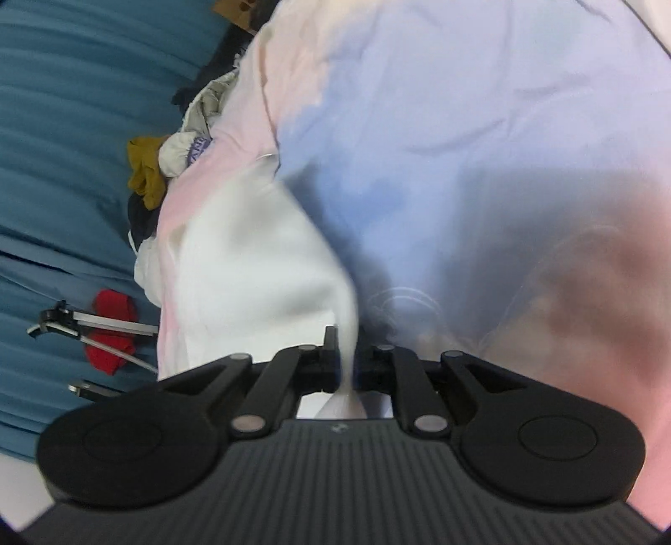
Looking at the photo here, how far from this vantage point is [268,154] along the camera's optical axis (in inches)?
10.86

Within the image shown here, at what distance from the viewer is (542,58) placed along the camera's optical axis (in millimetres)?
111

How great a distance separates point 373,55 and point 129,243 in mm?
1435

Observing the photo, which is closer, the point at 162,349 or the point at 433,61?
the point at 433,61

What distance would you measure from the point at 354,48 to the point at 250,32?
1312mm

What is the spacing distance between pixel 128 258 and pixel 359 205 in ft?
4.744

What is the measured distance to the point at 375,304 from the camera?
15.2 cm

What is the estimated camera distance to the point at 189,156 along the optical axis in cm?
83.3

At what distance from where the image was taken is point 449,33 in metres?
0.154

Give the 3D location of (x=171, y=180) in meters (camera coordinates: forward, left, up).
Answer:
(0.915, 0.575, 0.271)

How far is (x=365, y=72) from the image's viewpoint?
20.2 cm

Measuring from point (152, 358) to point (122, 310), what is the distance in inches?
12.11

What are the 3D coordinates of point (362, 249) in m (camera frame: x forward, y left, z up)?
(0.175, -0.012, 0.007)

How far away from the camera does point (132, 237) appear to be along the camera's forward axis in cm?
116.0

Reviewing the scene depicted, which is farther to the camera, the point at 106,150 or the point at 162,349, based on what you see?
the point at 106,150

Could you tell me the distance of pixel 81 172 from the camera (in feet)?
3.272

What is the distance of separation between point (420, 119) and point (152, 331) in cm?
135.6

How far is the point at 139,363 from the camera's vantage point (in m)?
1.103

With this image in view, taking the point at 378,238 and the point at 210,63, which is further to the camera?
the point at 210,63

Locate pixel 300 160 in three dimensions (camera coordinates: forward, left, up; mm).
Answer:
(244, 34, 82)

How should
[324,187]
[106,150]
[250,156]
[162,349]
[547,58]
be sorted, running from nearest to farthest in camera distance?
[547,58], [324,187], [250,156], [162,349], [106,150]

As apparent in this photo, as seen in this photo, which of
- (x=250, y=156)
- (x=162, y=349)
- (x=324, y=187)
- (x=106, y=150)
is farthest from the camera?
(x=106, y=150)

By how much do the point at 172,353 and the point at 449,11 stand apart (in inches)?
18.59
